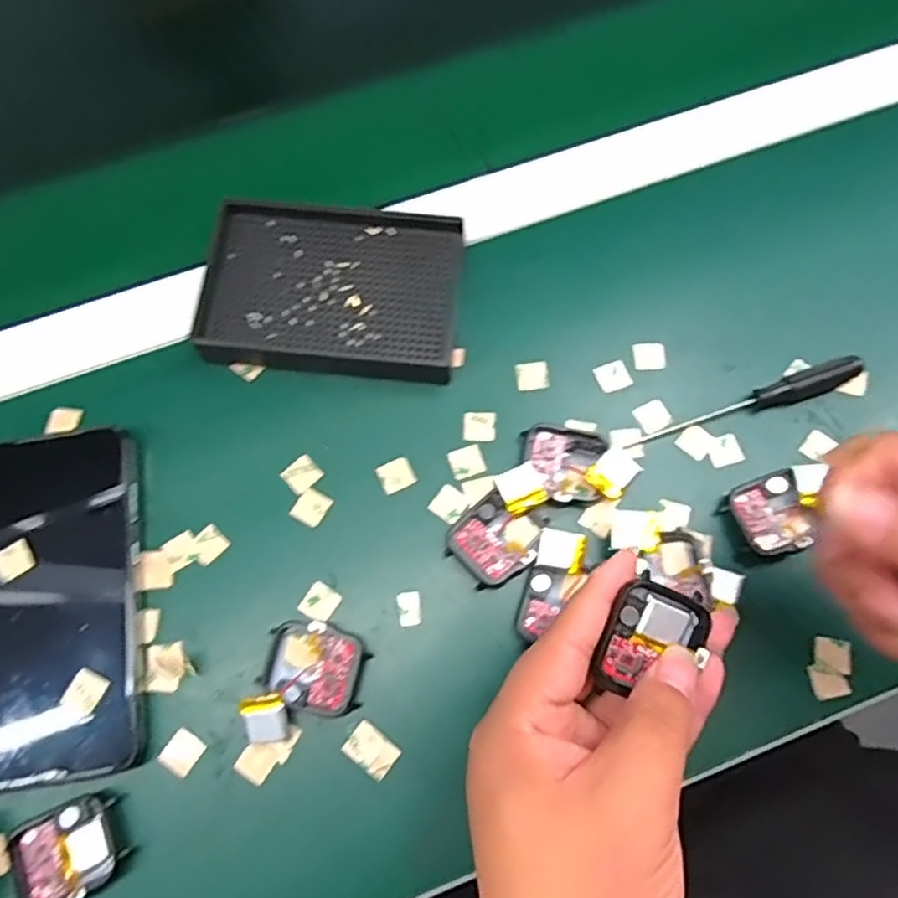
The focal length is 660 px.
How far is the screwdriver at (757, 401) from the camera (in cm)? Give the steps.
Opposite edges: (625, 448), (863, 361)
Actual span across the view: about 13.4 cm
Apparent span = sqrt((863 - 625)^2 + (448 - 361)^2) = 253 px
Depth = focal length * actual span / apparent span = 660 * 13.4 / 253 = 35.0 cm
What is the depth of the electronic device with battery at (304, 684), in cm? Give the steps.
Opposite edges: (242, 701), (353, 700)
Actual span across the view: about 5.2 cm
Apparent span = sqrt((353 - 242)^2 + (701 - 700)^2) = 111 px
Depth = focal length * actual span / apparent span = 660 * 5.2 / 111 = 30.9 cm
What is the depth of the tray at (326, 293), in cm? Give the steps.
Opposite edges: (202, 282), (457, 305)
Actual span across the view: about 14.1 cm
Apparent span = sqrt((457 - 202)^2 + (305 - 282)^2) = 256 px
Depth = focal length * actual span / apparent span = 660 * 14.1 / 256 = 36.4 cm
